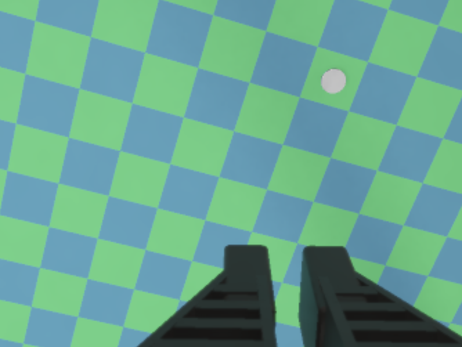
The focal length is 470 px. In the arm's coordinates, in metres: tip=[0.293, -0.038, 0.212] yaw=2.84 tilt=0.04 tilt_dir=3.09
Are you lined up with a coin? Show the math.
Coin: at (334, 80)
Going straight down, the gripper lands at: (227, 43)
Offset right in the image ~ 0.083 m
Offset up in the image ~ -0.029 m
Image right, in the arm's axes = (cos(yaw), sin(yaw)) = (cos(2.84), sin(2.84)) = (-0.955, 0.297)
Image up, in the arm's axes = (-sin(yaw), cos(yaw)) = (-0.297, -0.955)
Move = offset right * image right + offset up * image up = 0.083 * (-0.955, 0.297) + (-0.029) * (-0.297, -0.955) = (-0.071, 0.052) m
Target = tip + move = (0.293, -0.038) + (-0.071, 0.052) = (0.222, 0.014) m
Length of the move = sqrt((-0.071)**2 + 0.052**2) = 0.088 m
Lined up (within 0.02 m)? 0.088 >= 0.02, so no
